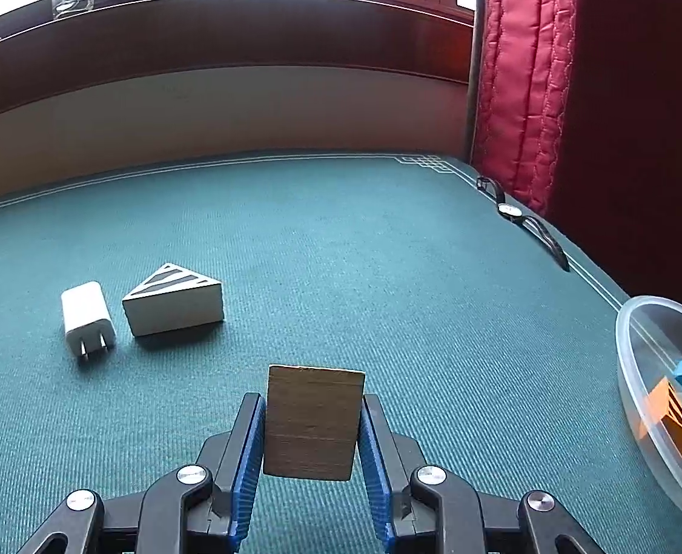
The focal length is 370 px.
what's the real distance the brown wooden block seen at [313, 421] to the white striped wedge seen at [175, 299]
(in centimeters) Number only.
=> 12.5
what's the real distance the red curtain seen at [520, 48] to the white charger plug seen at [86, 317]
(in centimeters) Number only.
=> 53.7
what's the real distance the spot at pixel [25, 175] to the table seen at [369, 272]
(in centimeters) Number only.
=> 50.7
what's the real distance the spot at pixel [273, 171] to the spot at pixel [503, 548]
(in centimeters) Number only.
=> 42.0
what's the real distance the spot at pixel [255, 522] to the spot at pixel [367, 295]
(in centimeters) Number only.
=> 16.3
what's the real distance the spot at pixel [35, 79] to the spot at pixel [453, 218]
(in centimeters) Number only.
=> 56.6
